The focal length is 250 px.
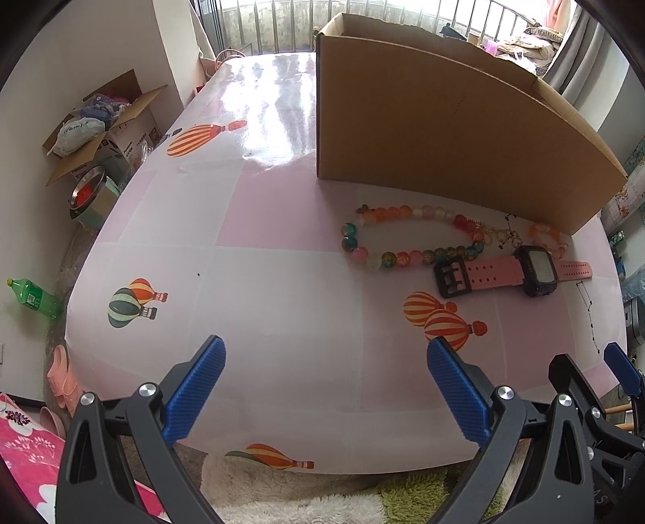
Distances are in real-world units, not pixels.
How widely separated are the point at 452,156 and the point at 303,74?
0.290m

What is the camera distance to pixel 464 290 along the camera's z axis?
14.1 cm

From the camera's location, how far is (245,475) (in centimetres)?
9.9

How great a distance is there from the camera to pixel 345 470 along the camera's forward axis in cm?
10.2

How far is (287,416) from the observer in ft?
0.379

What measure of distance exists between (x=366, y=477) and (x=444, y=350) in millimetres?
85

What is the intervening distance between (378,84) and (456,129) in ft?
0.185

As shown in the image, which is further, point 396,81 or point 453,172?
point 453,172

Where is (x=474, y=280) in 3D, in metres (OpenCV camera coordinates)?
(0.101, 0.006, 0.144)

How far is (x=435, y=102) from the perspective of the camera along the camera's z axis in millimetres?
106

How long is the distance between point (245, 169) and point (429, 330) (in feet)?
0.613

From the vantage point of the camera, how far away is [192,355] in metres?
0.128

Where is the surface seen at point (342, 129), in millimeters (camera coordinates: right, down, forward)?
(13, -90, 139)

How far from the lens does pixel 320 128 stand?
0.461ft

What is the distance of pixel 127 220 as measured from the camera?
0.568 ft

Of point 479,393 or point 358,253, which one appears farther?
point 358,253

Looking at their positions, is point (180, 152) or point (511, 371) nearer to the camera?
point (511, 371)

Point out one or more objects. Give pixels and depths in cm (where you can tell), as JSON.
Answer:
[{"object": "watch", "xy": [520, 274], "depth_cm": 14.1}, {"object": "open carton", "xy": [101, 125]}, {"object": "green bottle", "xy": [36, 298]}]
